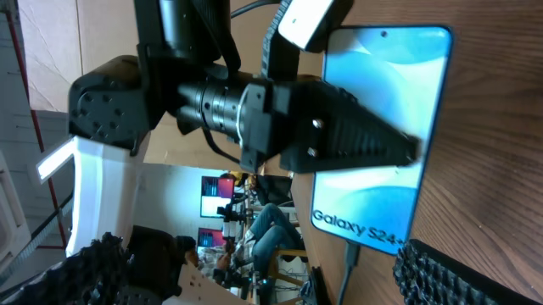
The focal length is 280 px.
> Is the phone near column 385, row 60 right of the gripper or left of it?
right
> Forward distance along the tool axis, fingertips to the phone near column 385, row 60? Answer in inches. Leave out the unit.
3.9
